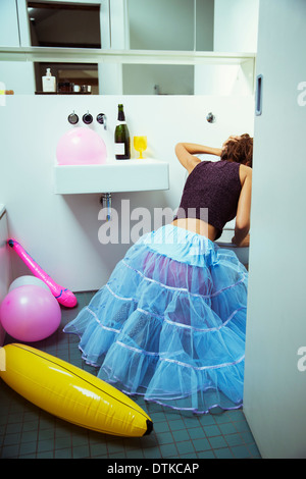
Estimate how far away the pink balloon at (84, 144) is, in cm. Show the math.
Edge pixels: (56, 148), (106, 148)
Physical span ≈ 25.5 cm
Span in pixels = 106 − 56 = 50 px
Focal length ≈ 440 px
Depth = focal length × physical span / span in pixels = 440 × 25.5 / 50 = 224.4 cm
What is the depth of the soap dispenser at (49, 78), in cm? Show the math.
Edge pixels: (48, 67), (49, 93)
Physical span ≈ 14.0 cm
Span in pixels = √((49 − 48)² + (93 − 67)²) = 26 px
Depth = focal length × physical span / span in pixels = 440 × 14.0 / 26 = 236.9 cm
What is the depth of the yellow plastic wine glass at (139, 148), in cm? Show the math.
Edge pixels: (140, 135), (140, 158)
Physical span ≈ 13.0 cm
Span in pixels = 158 − 135 = 23 px
Depth = focal length × physical span / span in pixels = 440 × 13.0 / 23 = 248.7 cm
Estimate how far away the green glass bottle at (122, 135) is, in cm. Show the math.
Edge pixels: (120, 103), (123, 159)
Physical span ≈ 32.1 cm
Span in pixels = √((123 − 120)² + (159 − 103)²) = 56 px
Depth = focal length × physical span / span in pixels = 440 × 32.1 / 56 = 252.2 cm
